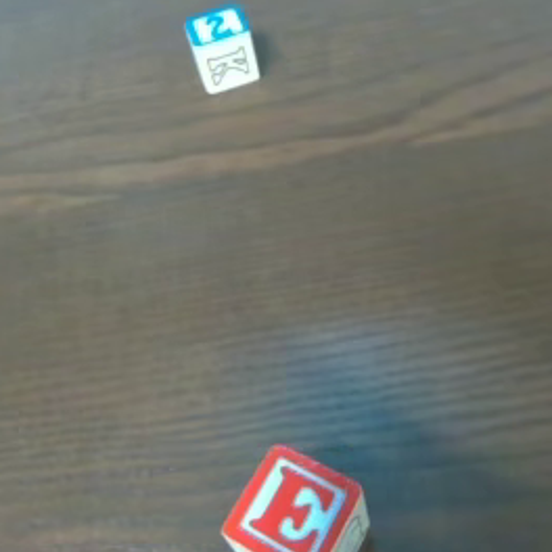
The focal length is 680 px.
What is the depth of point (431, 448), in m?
0.22
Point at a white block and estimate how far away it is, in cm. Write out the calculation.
Pixel: (218, 32)
Edges: (211, 10), (236, 86)
Apparent size = √((236 - 211)² + (86 - 10)²) = 80 px
True size ≈ 4.0 cm
Depth = focal length × true size / apparent size = 680 × 4.0 / 80 = 34.0 cm
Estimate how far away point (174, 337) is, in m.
0.27
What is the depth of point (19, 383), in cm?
26.2
